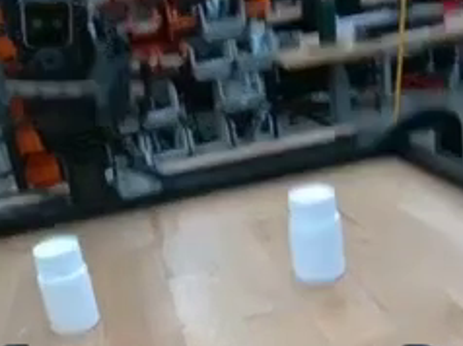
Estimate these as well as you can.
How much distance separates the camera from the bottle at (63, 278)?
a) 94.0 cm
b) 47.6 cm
b) 47.6 cm
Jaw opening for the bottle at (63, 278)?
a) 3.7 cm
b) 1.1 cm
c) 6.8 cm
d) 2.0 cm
a) 3.7 cm
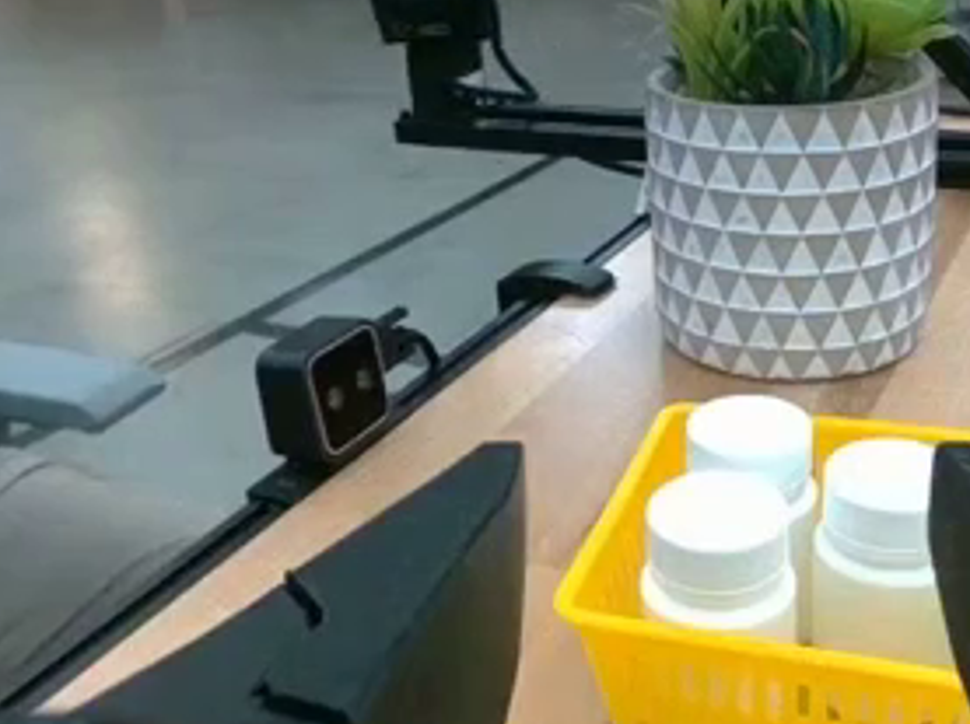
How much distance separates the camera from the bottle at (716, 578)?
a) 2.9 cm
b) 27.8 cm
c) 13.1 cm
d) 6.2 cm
b) 27.8 cm
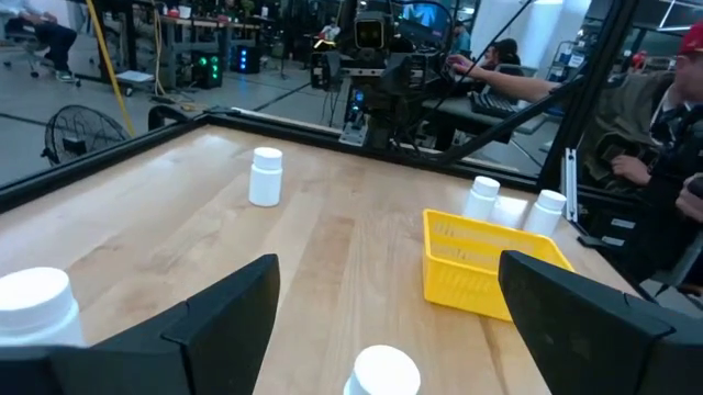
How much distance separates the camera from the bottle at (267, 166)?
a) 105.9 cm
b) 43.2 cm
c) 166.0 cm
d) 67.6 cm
b) 43.2 cm
